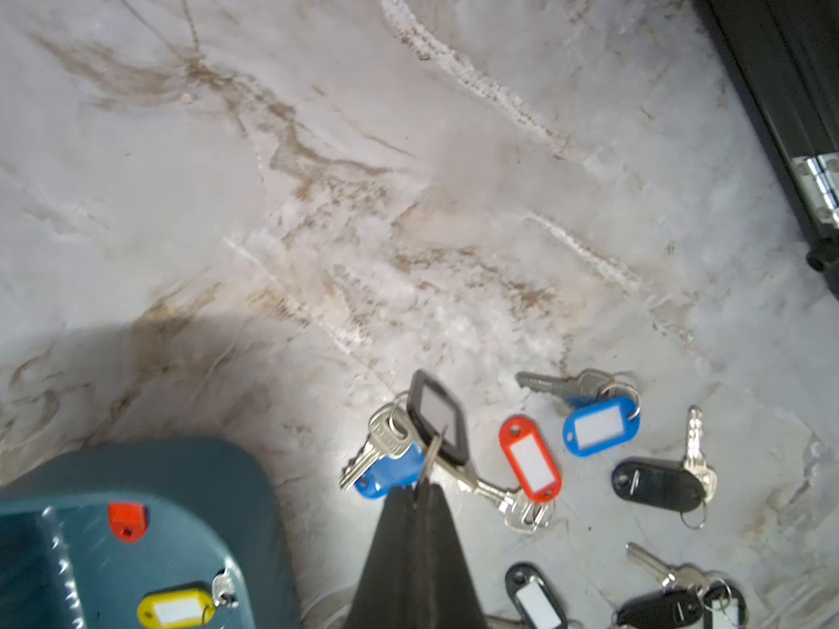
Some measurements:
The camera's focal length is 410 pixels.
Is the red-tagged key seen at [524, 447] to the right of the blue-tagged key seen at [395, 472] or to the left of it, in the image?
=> right
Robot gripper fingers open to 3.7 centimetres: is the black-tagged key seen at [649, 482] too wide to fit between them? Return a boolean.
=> false
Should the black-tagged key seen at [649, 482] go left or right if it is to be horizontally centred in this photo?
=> left
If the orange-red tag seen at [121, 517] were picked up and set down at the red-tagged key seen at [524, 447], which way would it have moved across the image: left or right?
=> right
